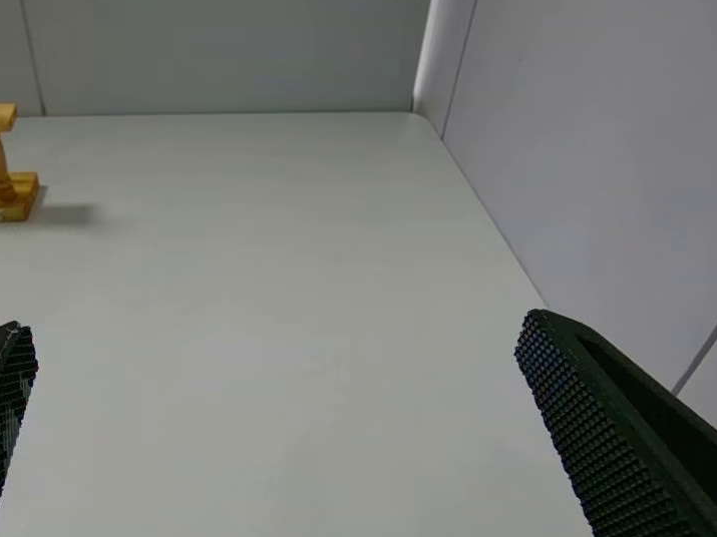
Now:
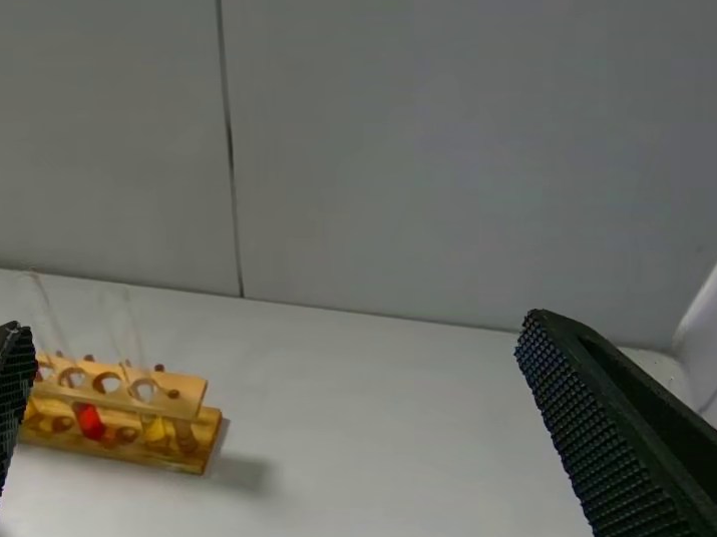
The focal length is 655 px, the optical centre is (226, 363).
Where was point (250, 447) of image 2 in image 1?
[70, 199]
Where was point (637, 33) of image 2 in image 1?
out of view
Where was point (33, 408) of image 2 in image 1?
out of view
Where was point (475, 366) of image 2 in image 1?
[265, 134]
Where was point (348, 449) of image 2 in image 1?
[164, 190]
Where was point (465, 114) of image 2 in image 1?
out of view
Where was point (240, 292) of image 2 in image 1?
[42, 110]
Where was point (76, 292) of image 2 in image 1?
out of view
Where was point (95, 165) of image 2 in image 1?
out of view
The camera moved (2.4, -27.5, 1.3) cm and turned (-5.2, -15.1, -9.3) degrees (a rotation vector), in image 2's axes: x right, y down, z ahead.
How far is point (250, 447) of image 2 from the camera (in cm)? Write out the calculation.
Same point in image 1: (70, 199)
Lens distortion: small
With the camera's turn undone = (70, 199) rotated by (5.2, 15.1, 9.3) degrees = (276, 129)
Shift in y = 129 − 447 = -318 px
Pixels from centre = 129 − 363 = -234 px
Depth = (focal length × move down − pixels from centre × move ahead) ÷ shift = (655 × (-27.5) − (-234) × 1.3) ÷ (-318) = (-18012.5 − (-304.2)) ÷ (-318) = -17708.3 ÷ (-318) = 55.7 cm
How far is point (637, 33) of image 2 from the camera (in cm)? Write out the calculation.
Same point in image 1: out of view, so can't triangulate
Estimated depth ≈ 41.2 cm
